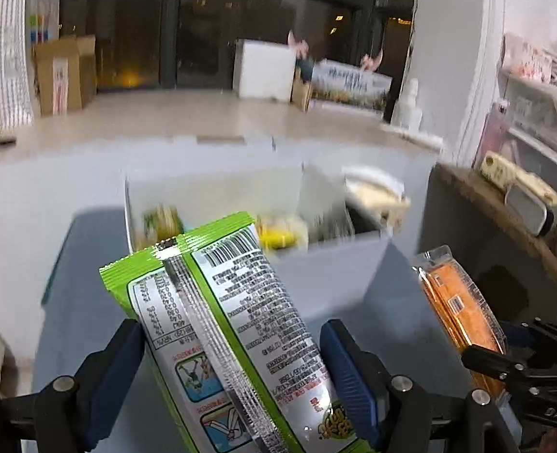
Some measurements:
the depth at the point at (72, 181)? about 43.2 centimeters
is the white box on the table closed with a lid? No, it's open and you can see items inside.
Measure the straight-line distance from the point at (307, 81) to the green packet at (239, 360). about 84.1 centimeters
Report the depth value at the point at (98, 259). about 37.6 centimeters
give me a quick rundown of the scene A dark gripper is holding a green packet with a barcode up close to the camera. Behind it, an open white box with some items inside sits on a grey-blue table. Another gripper at the right is by an orange packet, and there's a light counter with windows or glass panels further back.
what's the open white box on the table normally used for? It's normally used for holding or storing items.
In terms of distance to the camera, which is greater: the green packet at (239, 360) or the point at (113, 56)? the point at (113, 56)
